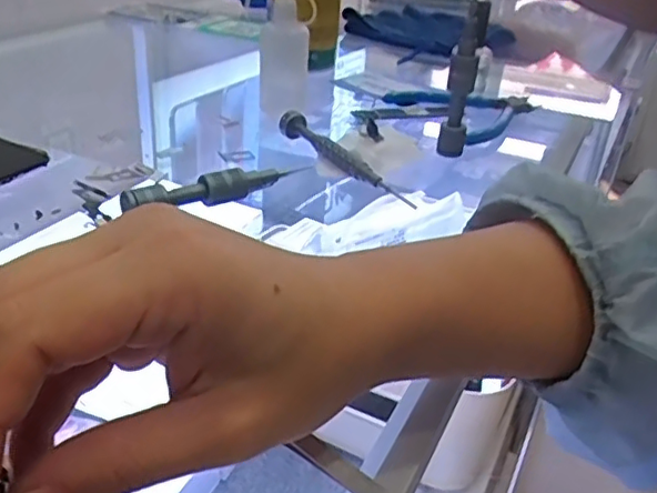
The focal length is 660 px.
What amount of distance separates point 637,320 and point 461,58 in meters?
0.237

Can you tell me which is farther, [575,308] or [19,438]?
[575,308]

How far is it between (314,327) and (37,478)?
2.92 inches

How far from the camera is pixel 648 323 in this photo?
212mm

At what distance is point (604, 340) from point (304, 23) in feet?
1.073

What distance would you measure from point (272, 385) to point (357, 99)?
0.407 metres

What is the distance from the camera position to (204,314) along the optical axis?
0.492 ft

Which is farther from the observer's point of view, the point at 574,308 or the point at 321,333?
the point at 574,308

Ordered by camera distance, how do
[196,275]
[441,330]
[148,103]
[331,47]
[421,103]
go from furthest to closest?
[148,103] > [331,47] > [421,103] > [441,330] > [196,275]

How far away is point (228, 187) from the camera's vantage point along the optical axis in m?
0.349

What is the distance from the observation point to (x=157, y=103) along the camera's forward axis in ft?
2.947

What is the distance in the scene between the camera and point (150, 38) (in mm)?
817

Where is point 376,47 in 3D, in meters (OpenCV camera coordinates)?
(0.051, -0.212, 0.707)

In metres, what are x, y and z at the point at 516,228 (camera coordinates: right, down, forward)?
(0.070, -0.007, 0.250)

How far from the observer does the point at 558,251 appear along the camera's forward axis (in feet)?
0.765

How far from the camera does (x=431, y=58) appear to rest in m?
0.658

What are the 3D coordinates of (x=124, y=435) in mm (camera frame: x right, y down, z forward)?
(-49, 45, 157)

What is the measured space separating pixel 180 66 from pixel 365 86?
37.6 cm

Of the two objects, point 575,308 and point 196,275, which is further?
point 575,308

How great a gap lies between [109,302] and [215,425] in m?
0.042

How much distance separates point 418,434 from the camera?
0.773 ft

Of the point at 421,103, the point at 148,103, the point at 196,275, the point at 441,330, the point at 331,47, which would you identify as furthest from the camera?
the point at 148,103

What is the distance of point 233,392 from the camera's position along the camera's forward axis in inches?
6.36
